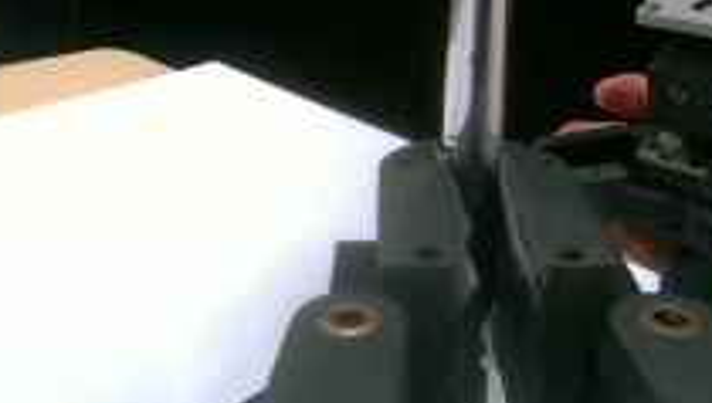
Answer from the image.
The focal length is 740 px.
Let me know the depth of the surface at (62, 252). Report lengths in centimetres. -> 34
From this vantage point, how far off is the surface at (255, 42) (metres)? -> 1.33
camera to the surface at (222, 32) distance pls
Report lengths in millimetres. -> 1357
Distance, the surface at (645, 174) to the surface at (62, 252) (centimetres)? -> 25
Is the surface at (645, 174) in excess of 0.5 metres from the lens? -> nope
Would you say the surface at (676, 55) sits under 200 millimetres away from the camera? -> nope
